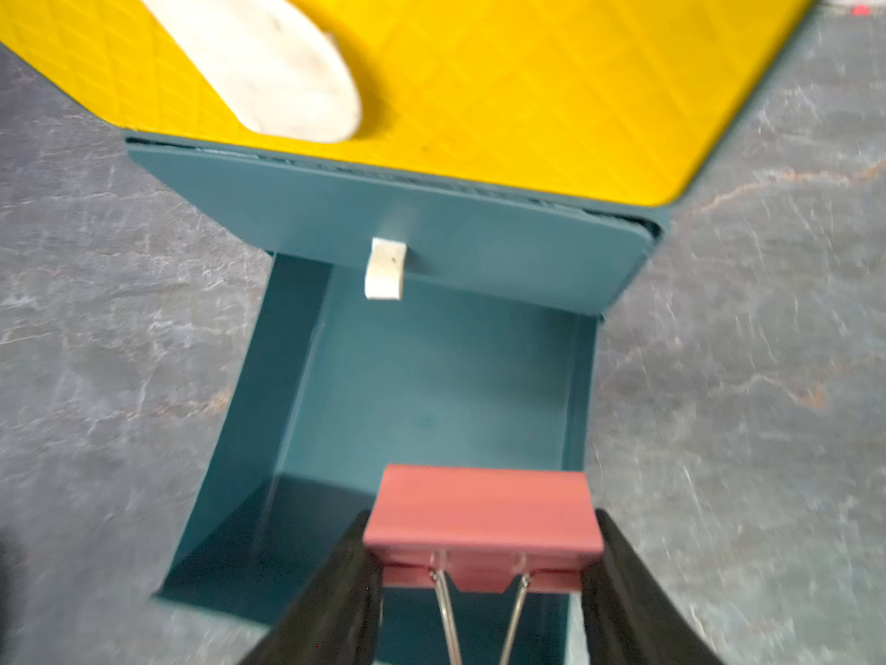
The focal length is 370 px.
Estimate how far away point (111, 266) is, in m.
0.297
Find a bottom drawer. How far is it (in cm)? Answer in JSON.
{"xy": [446, 377], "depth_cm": 24.7}
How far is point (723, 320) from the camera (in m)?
0.242
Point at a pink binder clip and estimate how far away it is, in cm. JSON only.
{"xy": [487, 527], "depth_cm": 7.7}
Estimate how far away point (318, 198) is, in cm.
13.2
